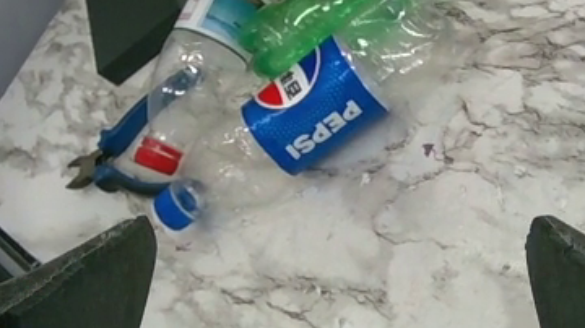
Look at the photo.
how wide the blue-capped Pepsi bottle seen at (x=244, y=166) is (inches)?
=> Somewhere near 2.3 inches.
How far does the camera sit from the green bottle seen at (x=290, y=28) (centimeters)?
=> I'd estimate 42.9 centimeters.
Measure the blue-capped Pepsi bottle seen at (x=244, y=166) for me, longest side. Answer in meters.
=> Best guess, 0.234 meters.
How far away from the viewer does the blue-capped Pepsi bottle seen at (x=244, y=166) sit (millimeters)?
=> Depth: 467 millimeters.
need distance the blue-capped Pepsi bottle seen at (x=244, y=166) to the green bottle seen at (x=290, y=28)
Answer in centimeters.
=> Straight line: 10.8 centimeters.
